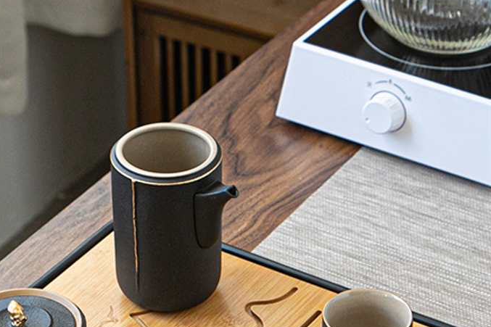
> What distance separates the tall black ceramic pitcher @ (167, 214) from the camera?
around 1.22 m
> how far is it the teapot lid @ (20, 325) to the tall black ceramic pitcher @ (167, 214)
around 0.15 m
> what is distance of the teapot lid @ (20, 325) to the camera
around 1.14 m
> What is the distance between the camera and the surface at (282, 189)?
around 1.49 m
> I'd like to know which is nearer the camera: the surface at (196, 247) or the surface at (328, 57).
the surface at (196, 247)
